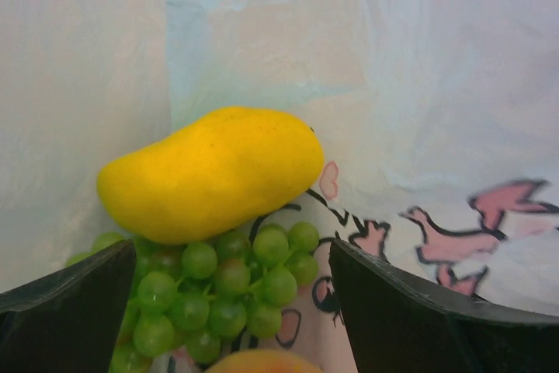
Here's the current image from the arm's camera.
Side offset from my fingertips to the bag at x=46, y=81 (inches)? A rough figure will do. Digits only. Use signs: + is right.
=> -5
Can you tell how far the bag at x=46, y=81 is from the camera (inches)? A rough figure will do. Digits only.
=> 8
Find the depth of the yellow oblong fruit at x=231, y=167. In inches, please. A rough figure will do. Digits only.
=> 6
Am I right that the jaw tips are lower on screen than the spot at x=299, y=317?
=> no
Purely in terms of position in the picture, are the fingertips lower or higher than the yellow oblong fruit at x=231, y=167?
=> lower
